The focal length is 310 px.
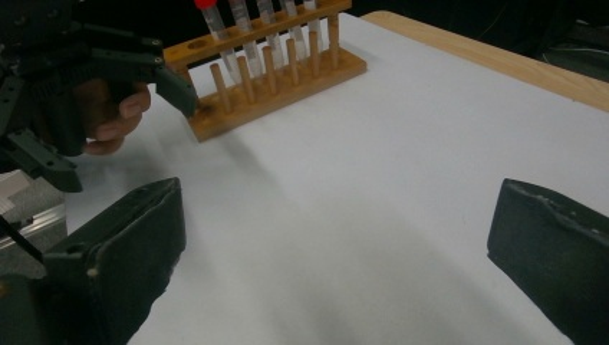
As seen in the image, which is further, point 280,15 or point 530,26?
point 530,26

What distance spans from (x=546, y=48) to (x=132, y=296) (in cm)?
195.2

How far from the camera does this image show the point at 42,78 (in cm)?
20.4

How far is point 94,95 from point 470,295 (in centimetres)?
32.2

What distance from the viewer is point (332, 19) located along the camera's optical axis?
1.292 ft

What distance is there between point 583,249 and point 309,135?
0.955 ft

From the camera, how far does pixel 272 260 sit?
24.2 cm

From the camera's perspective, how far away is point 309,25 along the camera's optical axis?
0.381 m

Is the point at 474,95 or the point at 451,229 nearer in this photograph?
the point at 451,229

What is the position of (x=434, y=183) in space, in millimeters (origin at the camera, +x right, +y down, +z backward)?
(117, 10, -278)

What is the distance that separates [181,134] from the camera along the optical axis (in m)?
0.371

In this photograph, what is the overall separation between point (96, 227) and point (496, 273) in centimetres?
24.1

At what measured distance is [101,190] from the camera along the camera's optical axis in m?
0.315

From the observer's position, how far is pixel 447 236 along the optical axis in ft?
0.789

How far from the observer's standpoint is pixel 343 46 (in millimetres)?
484

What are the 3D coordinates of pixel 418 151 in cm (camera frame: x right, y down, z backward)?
(11.3, -2.0, -30.8)

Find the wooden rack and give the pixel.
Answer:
(280, 71)

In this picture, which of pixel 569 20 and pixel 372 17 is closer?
pixel 372 17
